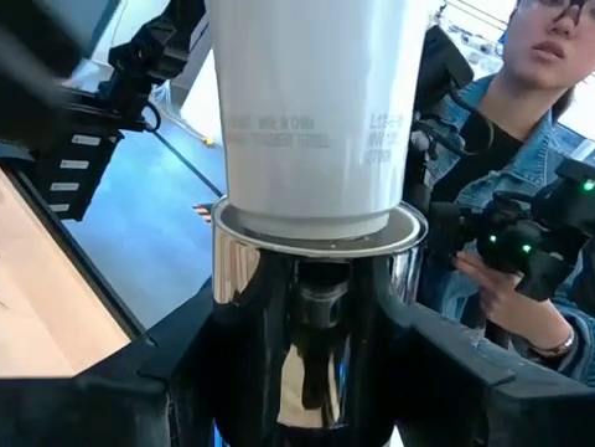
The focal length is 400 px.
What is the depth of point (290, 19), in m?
0.06
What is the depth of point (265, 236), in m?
0.07
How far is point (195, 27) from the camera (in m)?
0.60
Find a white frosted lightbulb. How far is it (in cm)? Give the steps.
Pixel: (311, 118)
Endpoints: (222, 119), (410, 119)
Apparent span = 410 - 222 = 188 px
True span ≈ 3.3 cm
Distance from the camera = focal length * true span / apparent span = 400 * 3.3 / 188 = 7.0 cm
